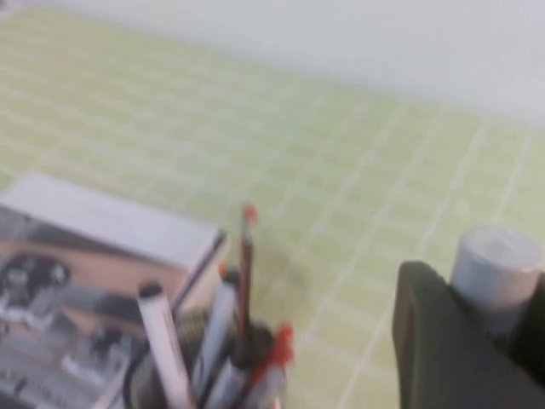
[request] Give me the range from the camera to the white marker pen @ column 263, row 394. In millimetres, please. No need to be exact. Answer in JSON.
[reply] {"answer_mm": 292}
